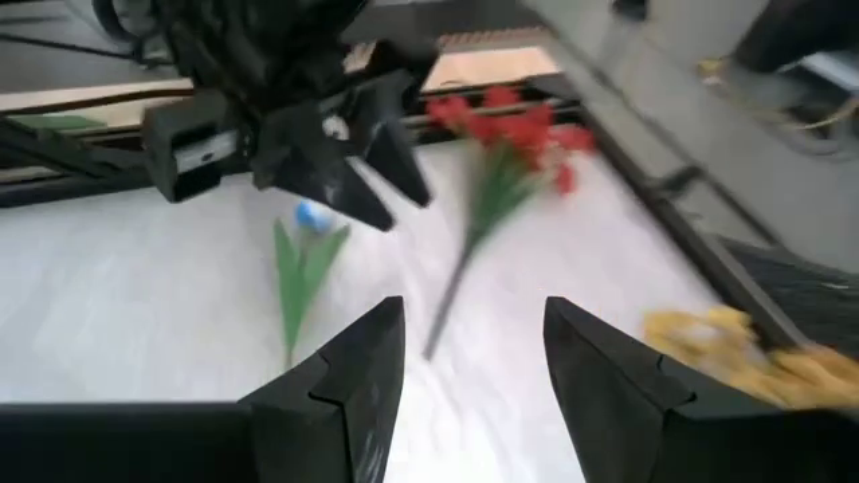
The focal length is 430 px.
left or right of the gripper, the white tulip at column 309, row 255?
Left.

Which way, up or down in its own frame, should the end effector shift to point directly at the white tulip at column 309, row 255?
Down.

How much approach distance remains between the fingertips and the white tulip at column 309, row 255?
22.5 cm.

